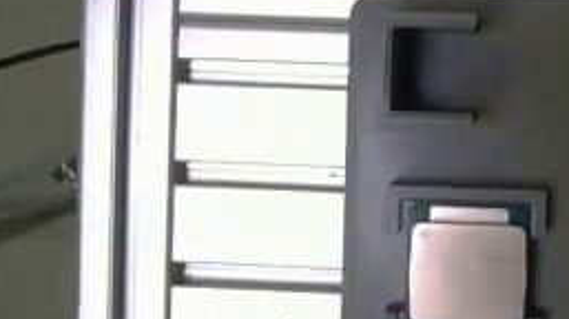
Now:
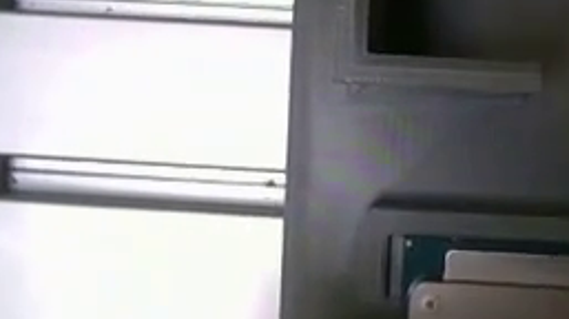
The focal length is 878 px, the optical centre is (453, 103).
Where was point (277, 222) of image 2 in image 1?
[341, 195]
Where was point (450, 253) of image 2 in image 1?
[432, 208]
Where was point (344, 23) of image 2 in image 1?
[376, 96]
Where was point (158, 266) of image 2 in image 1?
[274, 220]
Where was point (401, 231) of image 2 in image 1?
[407, 197]
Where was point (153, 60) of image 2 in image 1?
[270, 108]
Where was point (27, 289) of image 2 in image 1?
[202, 235]
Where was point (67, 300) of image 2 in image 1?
[224, 240]
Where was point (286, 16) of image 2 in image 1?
[342, 83]
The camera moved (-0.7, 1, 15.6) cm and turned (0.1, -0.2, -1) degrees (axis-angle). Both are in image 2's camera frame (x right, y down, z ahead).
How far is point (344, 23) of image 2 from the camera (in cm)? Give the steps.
Match in image 1: (376, 96)
Lens distortion: small
Without the rotation = (376, 96) rotated by (-0.1, 0.2, 1) degrees = (379, 96)
Disparity in y = 96 - 23 = 73 px
Pixels from centre = 96 - 103 = -7 px
Depth = (focal length · move down - pixels from centre · move ahead) / disparity = (878 · 1 - (-7) · 15.6) / 73 = (878 - (-109.2)) / 73 = 987.2 / 73 = 13.5 cm
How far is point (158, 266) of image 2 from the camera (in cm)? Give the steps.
Match in image 1: (274, 220)
Lens distortion: small
Without the rotation = (274, 220) rotated by (-0.1, 0.2, 1) degrees = (275, 218)
Disparity in x = 275 - 158 = 117 px
Pixels from centre = 275 - 453 = -178 px
Depth = (focal length · move right - pixels from centre · move ahead) / disparity = (878 · (-0.7) - (-178) · 15.6) / 117 = (-614.6 - (-2776.8)) / 117 = 2162.2 / 117 = 18.5 cm
